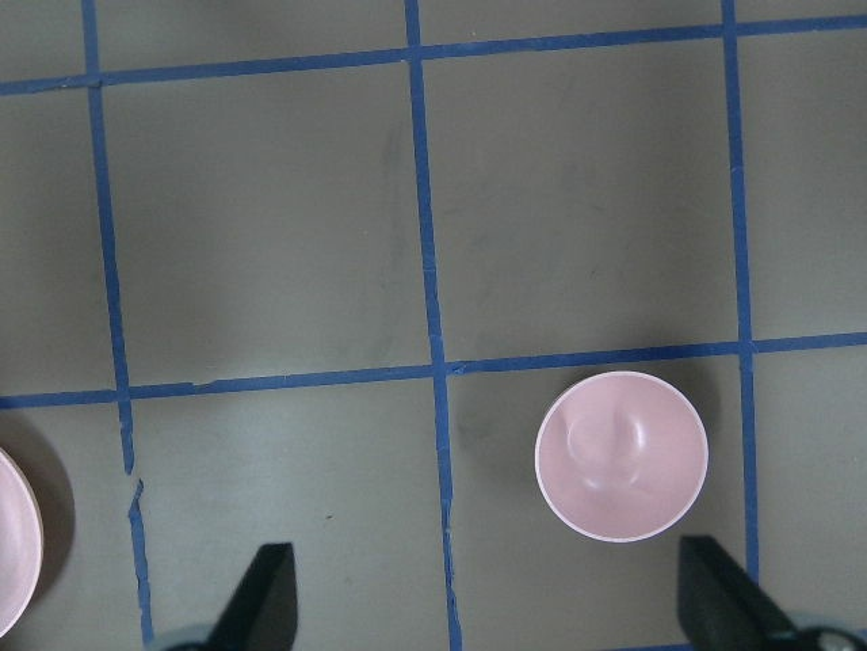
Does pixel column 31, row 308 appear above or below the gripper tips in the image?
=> above
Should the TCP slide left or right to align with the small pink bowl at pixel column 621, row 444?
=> right
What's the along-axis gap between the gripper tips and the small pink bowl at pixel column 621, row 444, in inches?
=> 12.5
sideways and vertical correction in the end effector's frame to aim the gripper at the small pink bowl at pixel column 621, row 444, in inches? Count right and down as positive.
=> (5.0, 2.5)
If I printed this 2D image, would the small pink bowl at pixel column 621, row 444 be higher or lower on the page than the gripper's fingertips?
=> higher
